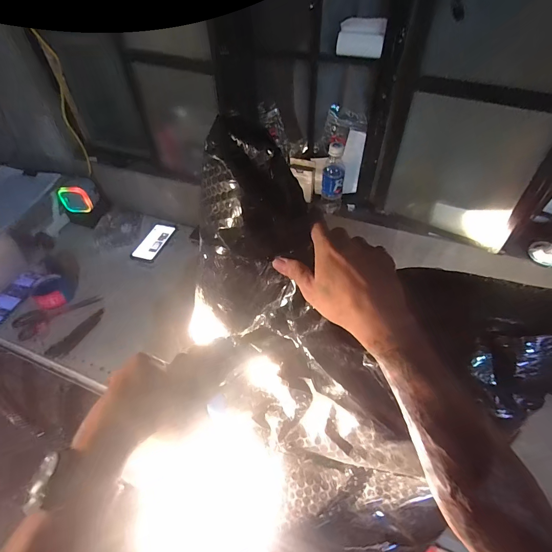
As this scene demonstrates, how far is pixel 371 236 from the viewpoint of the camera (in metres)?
0.829

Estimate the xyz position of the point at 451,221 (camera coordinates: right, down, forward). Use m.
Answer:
(0.373, -0.115, 0.699)

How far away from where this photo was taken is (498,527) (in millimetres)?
246

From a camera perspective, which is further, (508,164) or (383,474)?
(508,164)

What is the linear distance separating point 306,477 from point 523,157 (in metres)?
0.615

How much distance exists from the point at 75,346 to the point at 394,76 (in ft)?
2.960

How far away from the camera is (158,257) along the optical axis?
3.259 feet

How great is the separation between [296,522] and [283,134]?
0.794 metres

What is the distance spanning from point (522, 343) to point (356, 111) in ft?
2.081

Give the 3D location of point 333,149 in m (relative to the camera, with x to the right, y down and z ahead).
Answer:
(0.125, -0.277, 0.718)

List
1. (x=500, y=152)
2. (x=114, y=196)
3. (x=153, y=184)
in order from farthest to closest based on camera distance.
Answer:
(x=114, y=196) → (x=153, y=184) → (x=500, y=152)

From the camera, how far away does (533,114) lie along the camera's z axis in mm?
516

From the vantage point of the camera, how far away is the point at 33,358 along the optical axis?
80.7cm

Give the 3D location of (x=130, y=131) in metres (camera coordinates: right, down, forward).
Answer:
(-0.427, -0.423, 0.964)

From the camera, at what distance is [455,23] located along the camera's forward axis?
49.0 centimetres

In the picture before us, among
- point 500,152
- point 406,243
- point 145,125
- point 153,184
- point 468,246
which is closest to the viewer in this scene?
point 500,152

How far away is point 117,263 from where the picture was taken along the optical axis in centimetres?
94.8

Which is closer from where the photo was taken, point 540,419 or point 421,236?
point 540,419

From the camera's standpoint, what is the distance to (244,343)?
441mm

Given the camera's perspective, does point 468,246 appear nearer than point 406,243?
Yes

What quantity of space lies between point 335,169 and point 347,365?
0.509 m

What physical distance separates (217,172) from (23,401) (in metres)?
1.667

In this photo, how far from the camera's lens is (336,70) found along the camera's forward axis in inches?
27.36
